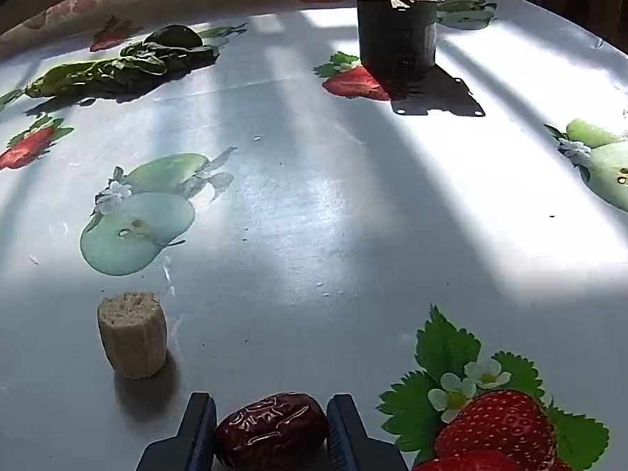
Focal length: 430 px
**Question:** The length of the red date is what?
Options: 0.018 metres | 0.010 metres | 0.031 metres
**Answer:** 0.031 metres

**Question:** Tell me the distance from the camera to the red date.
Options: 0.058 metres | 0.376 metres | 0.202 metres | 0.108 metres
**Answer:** 0.108 metres

